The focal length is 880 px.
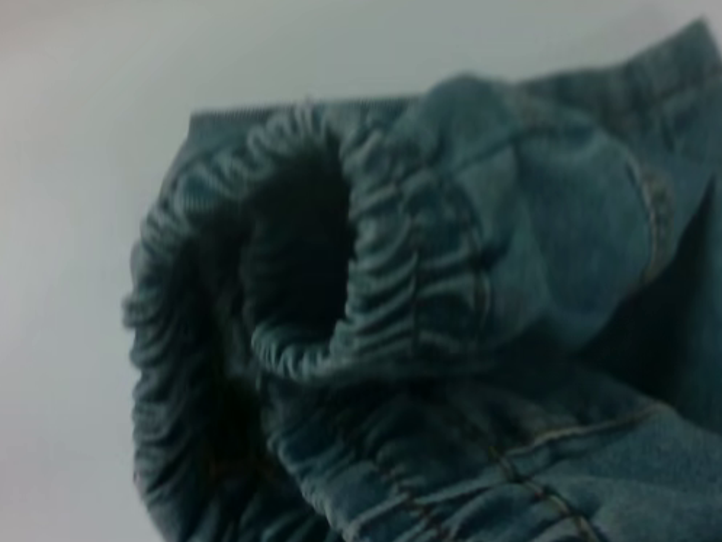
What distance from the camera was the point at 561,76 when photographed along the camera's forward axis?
289 mm

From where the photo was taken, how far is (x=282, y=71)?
0.991 ft

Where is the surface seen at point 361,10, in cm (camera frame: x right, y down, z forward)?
(0.0, -9.0, 30.7)

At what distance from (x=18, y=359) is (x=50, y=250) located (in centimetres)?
3.6

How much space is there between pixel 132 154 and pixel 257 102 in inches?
1.78

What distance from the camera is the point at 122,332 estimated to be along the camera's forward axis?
276 millimetres

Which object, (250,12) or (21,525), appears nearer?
(21,525)

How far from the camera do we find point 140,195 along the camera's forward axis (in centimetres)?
29.1

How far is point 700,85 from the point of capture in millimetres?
286

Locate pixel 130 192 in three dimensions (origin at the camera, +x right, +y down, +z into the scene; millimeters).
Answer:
(-76, -26, 291)

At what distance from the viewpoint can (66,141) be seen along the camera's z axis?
29.7 centimetres

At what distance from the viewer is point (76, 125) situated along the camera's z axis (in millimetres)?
299

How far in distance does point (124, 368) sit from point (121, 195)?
59 mm

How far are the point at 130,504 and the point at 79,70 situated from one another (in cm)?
14.8

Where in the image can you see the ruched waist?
[350, 298]

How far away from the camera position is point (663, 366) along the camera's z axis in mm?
261
